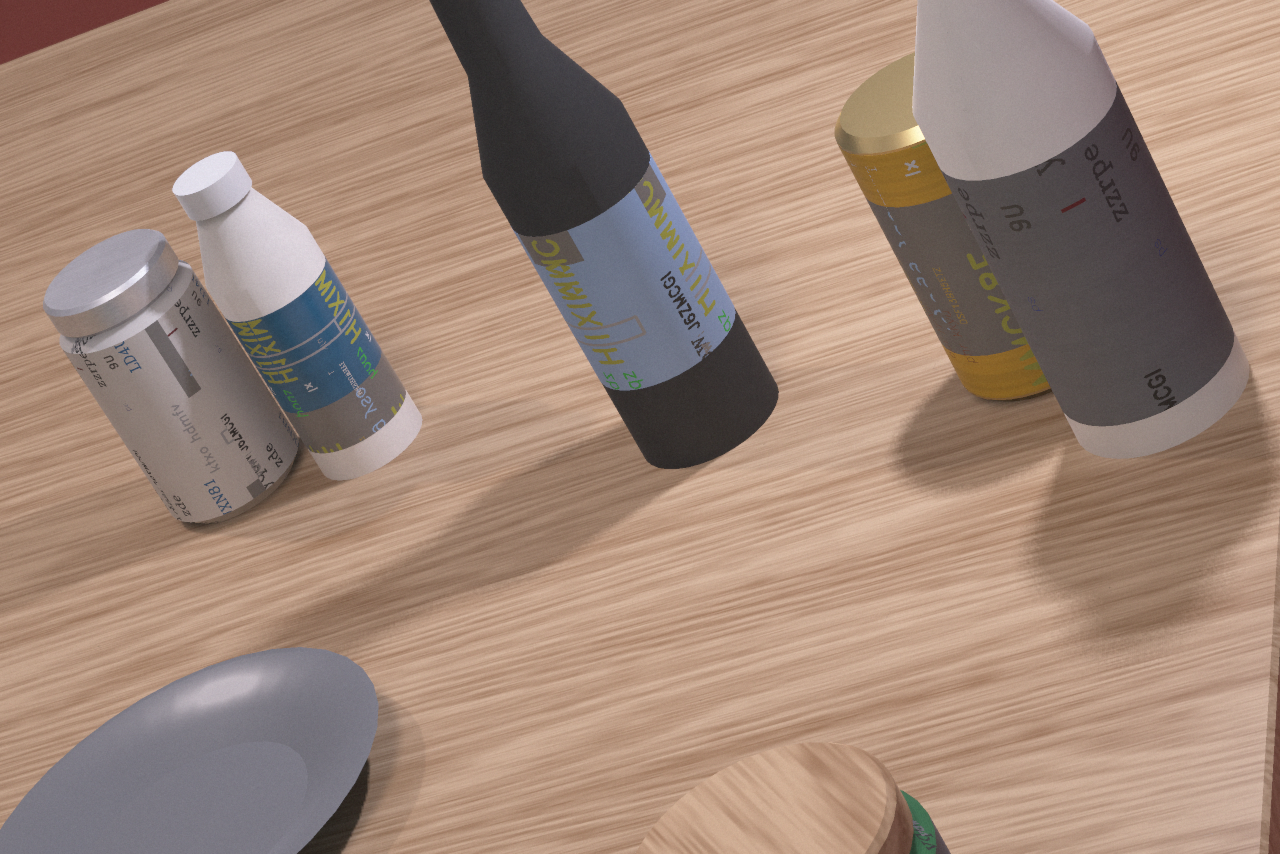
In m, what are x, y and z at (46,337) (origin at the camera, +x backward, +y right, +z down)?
(-1.876, -0.293, -0.044)

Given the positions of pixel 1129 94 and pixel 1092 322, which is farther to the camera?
pixel 1129 94

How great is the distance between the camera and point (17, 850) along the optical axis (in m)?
1.450

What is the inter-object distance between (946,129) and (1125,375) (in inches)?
4.42

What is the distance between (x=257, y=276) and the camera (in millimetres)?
1553

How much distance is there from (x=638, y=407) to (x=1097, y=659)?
0.910ft

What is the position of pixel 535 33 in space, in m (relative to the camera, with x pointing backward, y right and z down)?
(-1.410, -0.039, -0.146)

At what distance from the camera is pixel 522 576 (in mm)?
1471

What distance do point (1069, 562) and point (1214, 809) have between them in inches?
6.39

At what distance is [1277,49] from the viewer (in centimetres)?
153.1

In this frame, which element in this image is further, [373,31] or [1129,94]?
[373,31]

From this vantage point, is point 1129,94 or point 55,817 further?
point 1129,94

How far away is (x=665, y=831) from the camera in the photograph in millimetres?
1040

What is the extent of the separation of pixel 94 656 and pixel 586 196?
321mm

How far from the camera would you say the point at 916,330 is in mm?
1483

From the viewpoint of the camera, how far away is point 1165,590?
49.86 inches

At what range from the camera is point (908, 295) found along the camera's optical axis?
1509mm
